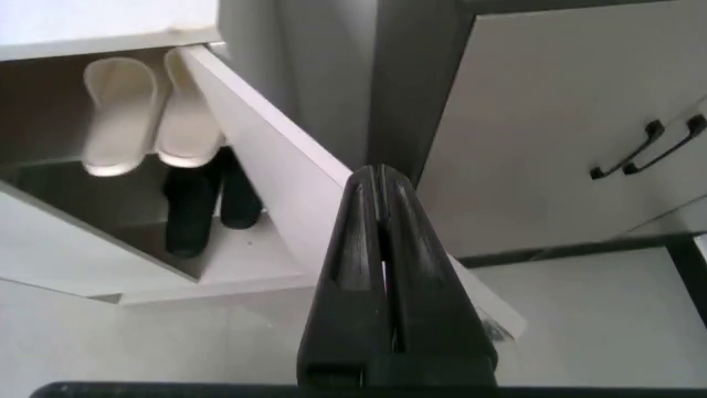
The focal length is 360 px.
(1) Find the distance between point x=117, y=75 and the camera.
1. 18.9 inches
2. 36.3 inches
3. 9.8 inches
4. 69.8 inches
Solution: 1.
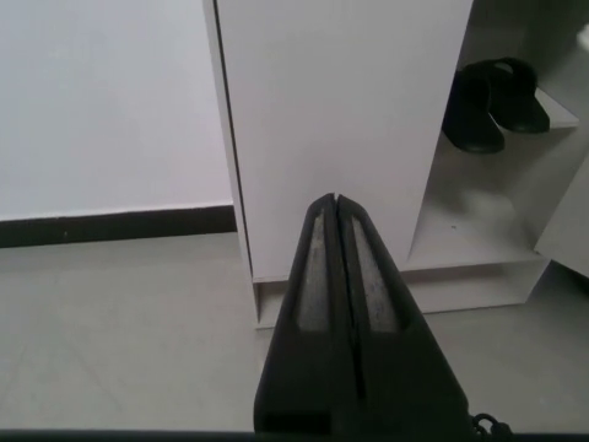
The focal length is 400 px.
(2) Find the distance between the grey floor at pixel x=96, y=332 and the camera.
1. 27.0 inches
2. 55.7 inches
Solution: 1.
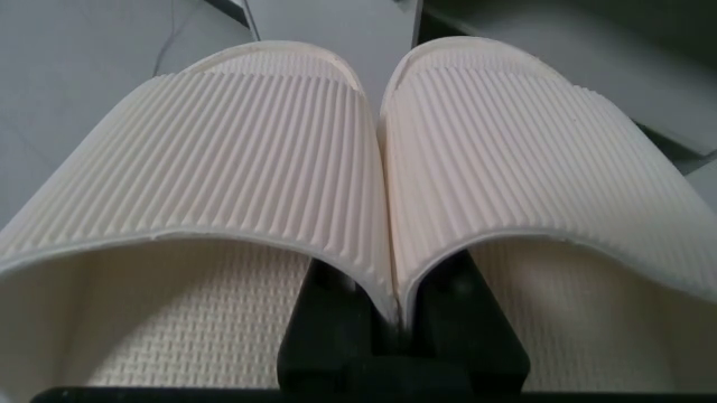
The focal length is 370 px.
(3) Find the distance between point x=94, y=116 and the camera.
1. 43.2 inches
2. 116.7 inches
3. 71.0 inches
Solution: 1.
